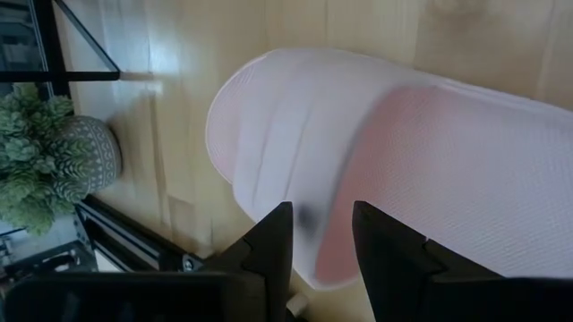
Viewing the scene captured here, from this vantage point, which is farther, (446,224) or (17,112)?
(17,112)

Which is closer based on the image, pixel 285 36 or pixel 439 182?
pixel 439 182

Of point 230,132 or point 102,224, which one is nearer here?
point 230,132

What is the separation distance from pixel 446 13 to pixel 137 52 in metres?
0.269

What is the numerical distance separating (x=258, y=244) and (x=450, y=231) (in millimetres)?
100

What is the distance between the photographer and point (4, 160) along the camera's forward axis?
25.1 cm

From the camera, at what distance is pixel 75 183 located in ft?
0.943

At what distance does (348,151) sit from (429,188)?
0.056 meters

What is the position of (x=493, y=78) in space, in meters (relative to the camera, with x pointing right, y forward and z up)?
(0.082, 0.115, 0.034)

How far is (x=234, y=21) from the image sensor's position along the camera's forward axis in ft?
0.634

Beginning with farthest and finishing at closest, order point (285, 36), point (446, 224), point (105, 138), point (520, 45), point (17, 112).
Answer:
point (105, 138)
point (17, 112)
point (285, 36)
point (446, 224)
point (520, 45)

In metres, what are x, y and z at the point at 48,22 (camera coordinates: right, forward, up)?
(-0.321, 0.384, 0.189)

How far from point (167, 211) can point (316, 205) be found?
24.9 centimetres

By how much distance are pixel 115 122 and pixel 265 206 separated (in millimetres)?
298

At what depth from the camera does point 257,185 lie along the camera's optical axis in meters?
0.133

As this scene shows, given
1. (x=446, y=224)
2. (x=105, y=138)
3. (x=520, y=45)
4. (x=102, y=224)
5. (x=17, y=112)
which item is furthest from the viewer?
(x=102, y=224)

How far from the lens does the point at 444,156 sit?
124 millimetres

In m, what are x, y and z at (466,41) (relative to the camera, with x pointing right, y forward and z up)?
(0.073, 0.118, 0.050)

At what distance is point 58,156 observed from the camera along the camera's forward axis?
0.919ft

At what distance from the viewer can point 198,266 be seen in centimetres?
24.4

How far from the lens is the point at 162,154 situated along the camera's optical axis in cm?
28.8

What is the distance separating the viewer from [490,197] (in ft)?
0.380

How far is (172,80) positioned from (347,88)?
0.197 meters
